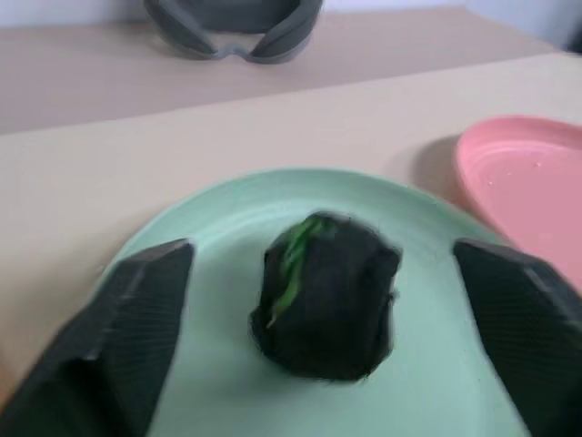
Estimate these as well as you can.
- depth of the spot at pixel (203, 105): 27.3 centimeters
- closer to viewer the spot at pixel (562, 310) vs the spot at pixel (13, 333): the spot at pixel (562, 310)
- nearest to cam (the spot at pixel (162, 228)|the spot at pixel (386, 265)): the spot at pixel (386, 265)
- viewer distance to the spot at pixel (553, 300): 6.3 centimeters
